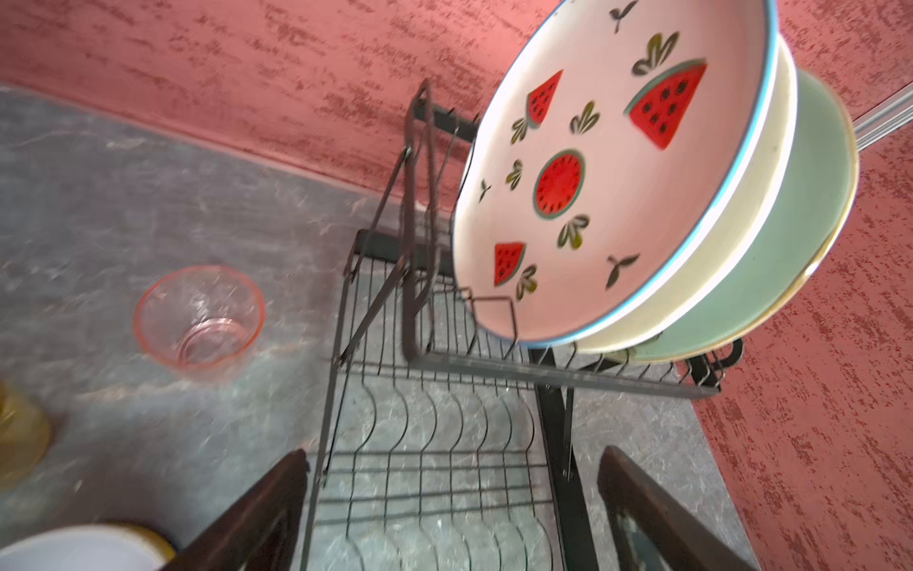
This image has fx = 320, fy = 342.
Input: The watermelon-patterned plate at (592, 172) is to the right of the end effector, true?
Output: Yes
Input: gripper pushed 5.9 inches where it points... still short of the watermelon-patterned plate at (592, 172)?
Output: No
